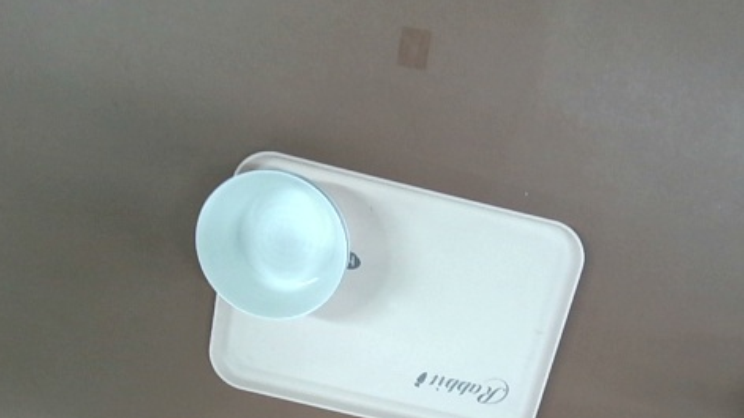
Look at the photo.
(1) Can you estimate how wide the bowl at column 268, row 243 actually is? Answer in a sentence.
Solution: The true width of the bowl at column 268, row 243 is 120 mm.
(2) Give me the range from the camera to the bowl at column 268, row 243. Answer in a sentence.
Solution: The scene depth at the bowl at column 268, row 243 is 517 mm.
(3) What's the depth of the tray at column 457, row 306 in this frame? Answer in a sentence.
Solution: The tray at column 457, row 306 appears at a camera distance of 553 mm.
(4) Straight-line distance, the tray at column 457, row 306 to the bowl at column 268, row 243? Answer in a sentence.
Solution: The 3D distance between the tray at column 457, row 306 and the bowl at column 268, row 243 comes to 173 mm.
